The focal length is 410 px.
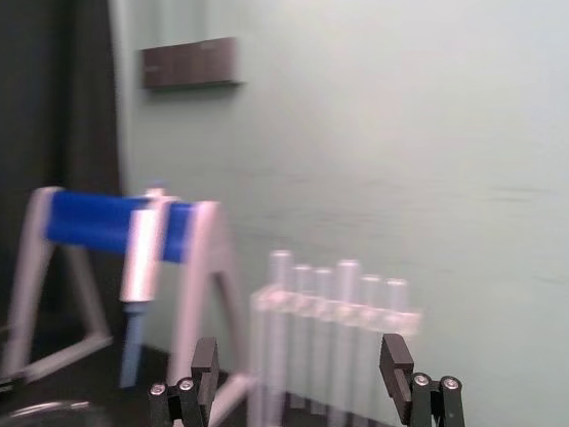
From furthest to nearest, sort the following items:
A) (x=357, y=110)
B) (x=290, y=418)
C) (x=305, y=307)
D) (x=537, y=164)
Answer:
(x=357, y=110), (x=537, y=164), (x=290, y=418), (x=305, y=307)

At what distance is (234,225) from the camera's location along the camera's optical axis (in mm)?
924

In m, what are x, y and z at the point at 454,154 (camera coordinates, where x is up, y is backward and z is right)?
(0.098, -0.686, 0.284)

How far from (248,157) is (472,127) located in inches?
17.24

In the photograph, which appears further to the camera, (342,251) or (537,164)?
(342,251)

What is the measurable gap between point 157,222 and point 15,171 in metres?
0.59

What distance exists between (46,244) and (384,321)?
47.9cm

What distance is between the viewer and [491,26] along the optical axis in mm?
639

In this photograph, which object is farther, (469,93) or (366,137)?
(366,137)

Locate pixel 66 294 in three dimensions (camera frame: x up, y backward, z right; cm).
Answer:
(-20.4, -99.2, -55.3)

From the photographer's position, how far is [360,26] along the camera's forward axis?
733 mm

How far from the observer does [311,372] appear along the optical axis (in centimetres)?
89.4

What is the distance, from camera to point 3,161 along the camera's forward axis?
818mm

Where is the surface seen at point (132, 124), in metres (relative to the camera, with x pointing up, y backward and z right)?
(0.227, -1.021, -0.388)

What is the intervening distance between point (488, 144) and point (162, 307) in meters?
0.86

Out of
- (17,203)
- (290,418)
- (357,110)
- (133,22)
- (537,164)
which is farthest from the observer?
(133,22)

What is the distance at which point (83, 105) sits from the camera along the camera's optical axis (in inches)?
36.89

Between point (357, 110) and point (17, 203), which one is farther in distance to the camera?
point (17, 203)

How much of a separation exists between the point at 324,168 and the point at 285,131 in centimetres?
11.3

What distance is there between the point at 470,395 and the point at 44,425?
2.248 feet

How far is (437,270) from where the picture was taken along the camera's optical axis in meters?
0.72

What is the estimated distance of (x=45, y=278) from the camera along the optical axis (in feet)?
3.08

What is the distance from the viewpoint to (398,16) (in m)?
0.70
